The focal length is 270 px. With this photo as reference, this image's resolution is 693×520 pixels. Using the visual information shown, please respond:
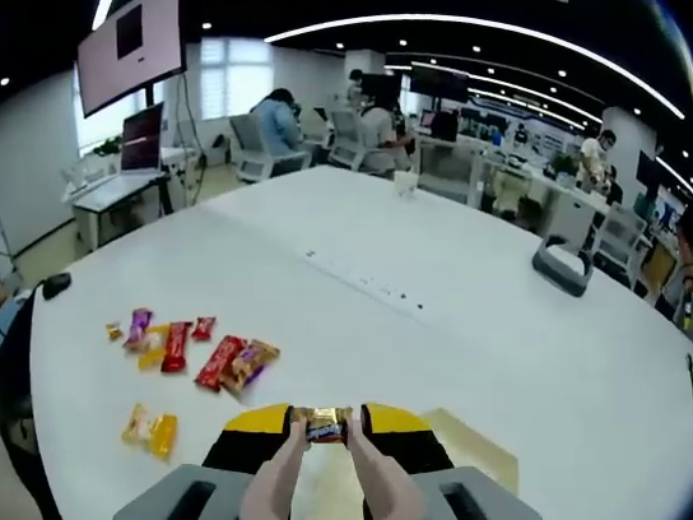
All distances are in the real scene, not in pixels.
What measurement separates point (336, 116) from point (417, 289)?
2.308 meters

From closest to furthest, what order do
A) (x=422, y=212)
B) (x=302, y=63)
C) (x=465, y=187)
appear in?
(x=422, y=212), (x=465, y=187), (x=302, y=63)

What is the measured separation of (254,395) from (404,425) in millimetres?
241

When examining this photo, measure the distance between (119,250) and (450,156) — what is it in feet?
5.949

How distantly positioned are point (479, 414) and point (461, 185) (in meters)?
1.752

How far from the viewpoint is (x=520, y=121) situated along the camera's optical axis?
14.394 feet

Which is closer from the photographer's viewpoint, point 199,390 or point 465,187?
point 199,390

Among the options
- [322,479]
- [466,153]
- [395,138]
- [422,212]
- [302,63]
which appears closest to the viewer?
[322,479]

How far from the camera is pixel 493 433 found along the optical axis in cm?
23.1

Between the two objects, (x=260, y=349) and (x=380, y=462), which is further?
(x=260, y=349)

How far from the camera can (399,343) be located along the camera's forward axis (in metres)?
0.347

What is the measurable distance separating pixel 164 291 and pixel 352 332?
0.333 metres

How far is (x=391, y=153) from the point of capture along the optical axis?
7.585ft

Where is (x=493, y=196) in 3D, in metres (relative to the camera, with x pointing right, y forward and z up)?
(1.915, 3.085, 0.844)

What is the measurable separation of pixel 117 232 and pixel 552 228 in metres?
4.131

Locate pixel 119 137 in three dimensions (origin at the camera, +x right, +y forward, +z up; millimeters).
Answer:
(-2222, 1772, 1308)

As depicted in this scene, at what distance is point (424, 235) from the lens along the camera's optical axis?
629 mm

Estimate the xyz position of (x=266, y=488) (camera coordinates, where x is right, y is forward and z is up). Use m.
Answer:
(-0.018, 0.044, -0.053)

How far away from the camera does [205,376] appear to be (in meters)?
0.261

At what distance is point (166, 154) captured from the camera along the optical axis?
1.785m

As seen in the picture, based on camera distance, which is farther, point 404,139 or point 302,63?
point 302,63

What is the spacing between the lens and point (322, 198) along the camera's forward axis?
79.2cm

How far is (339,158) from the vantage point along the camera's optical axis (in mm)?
2404
